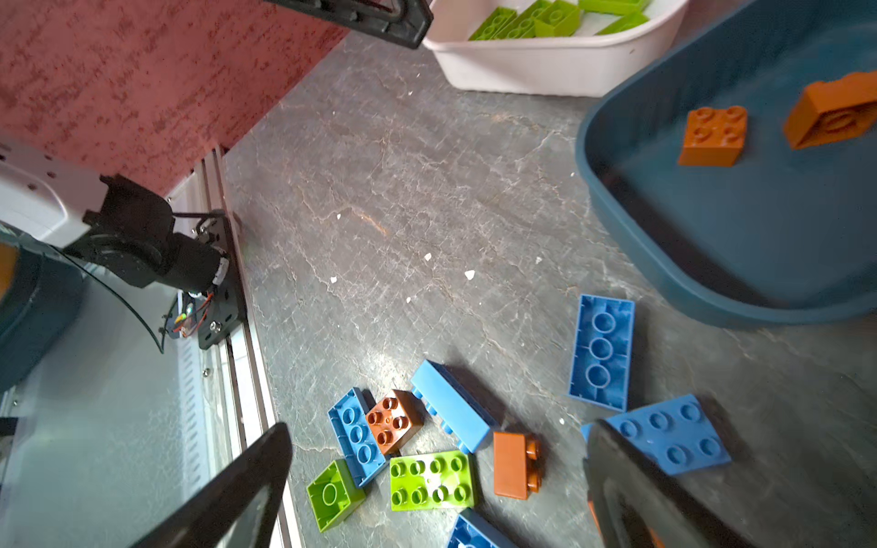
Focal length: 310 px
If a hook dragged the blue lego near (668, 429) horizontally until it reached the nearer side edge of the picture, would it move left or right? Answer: right
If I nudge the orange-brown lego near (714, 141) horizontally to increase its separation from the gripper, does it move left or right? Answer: right
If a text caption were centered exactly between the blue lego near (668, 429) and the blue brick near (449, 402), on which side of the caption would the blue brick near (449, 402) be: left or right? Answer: left
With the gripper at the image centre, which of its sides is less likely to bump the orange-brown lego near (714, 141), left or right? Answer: left
